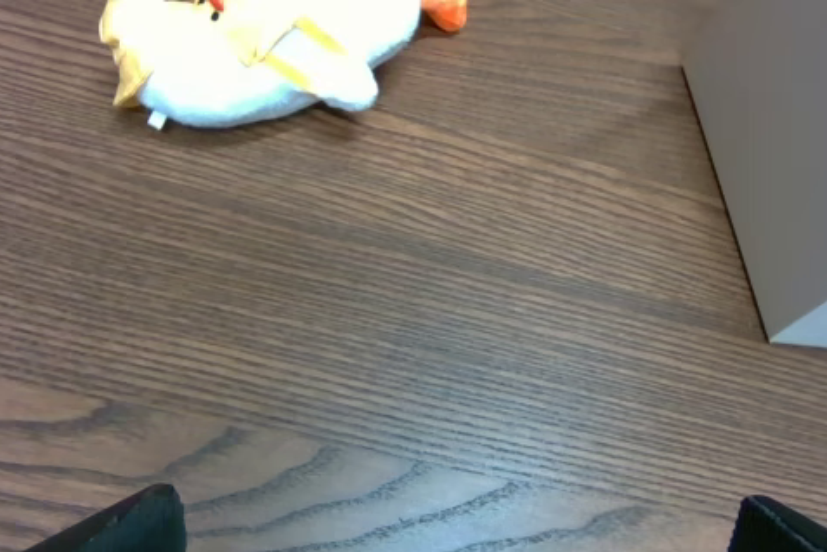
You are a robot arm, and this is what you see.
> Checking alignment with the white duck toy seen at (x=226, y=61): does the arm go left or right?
Left.
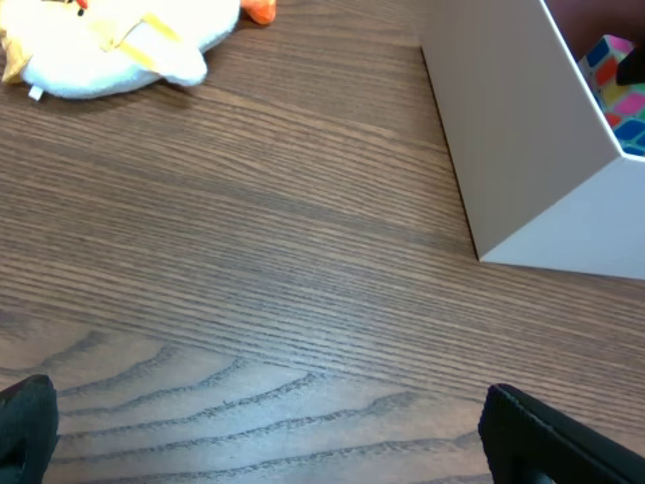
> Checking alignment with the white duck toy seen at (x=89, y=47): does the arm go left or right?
Left.
